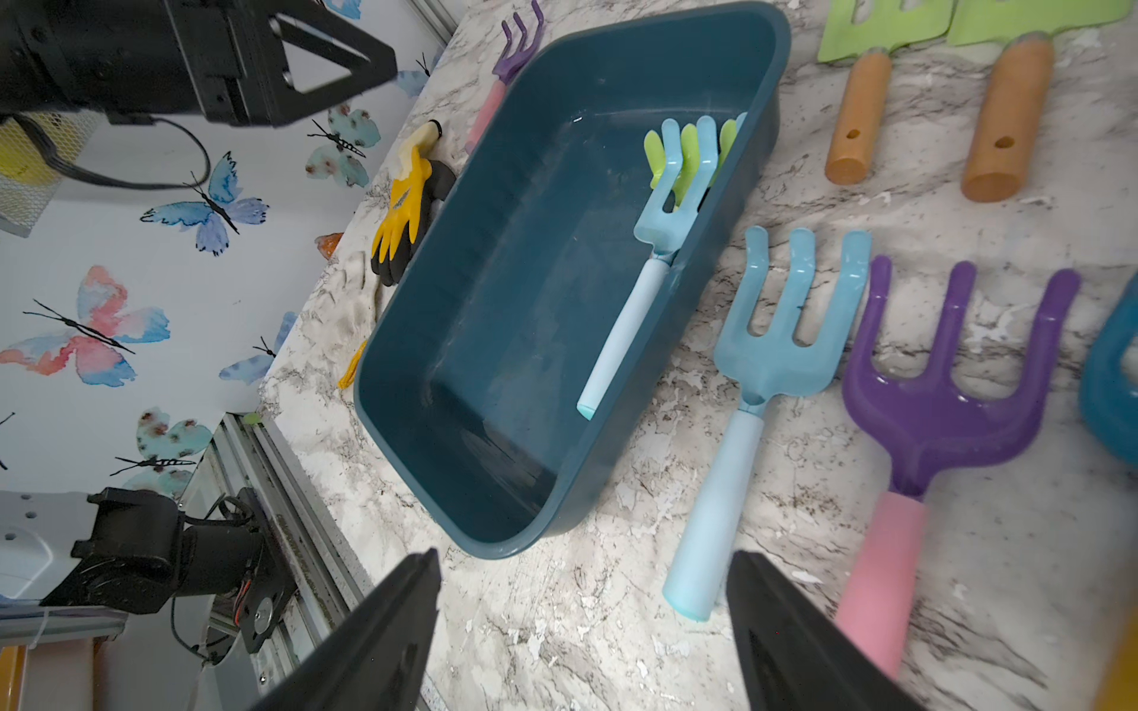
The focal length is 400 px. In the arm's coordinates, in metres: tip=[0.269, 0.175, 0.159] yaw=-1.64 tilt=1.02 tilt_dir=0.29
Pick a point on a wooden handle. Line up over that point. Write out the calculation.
Wooden handle: at (862, 119)
Spot straight below the gripper: (709, 572)
Error right in the picture ≈ 0.122 m
Error up in the picture ≈ 0.219 m
Picture right, in the arm's axes = (cos(yaw), sin(yaw)) = (cos(-1.64), sin(-1.64)) = (-0.069, -0.998)
Picture up, in the arm's axes = (-sin(yaw), cos(yaw)) = (0.998, -0.069)
Move = error right * picture right + error up * picture up = 0.122 * (-0.069, -0.998) + 0.219 * (0.998, -0.069) = (0.210, -0.137) m
New position = tip + move = (0.269, 0.175) + (0.210, -0.137) = (0.479, 0.038) m
Distance to move = sqrt(0.210^2 + (-0.137)^2) = 0.251 m
Lined up to begin with (within 0.02 m)? 0.251 >= 0.02, so no
